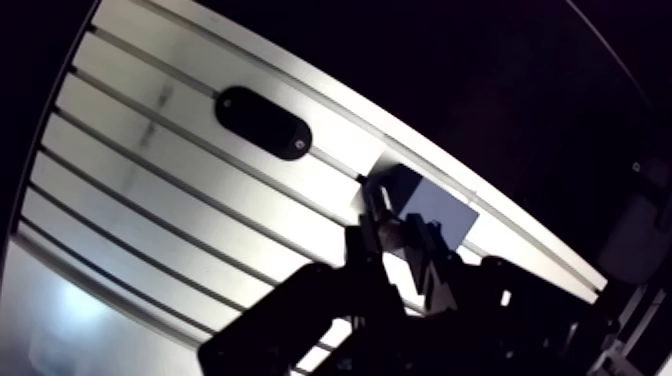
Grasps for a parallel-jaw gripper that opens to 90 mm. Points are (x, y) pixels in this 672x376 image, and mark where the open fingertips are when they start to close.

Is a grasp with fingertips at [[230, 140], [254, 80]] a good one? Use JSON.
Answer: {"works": true}

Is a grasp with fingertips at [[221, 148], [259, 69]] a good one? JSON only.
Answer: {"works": true}

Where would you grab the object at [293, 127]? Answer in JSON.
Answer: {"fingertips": [[248, 151], [281, 93]]}

